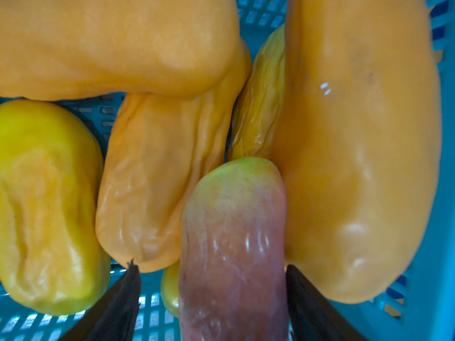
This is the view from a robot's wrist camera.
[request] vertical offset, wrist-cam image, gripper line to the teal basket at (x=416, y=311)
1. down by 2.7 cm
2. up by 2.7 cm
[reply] 1. down by 2.7 cm
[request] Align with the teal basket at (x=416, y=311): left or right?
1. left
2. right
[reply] 2. right
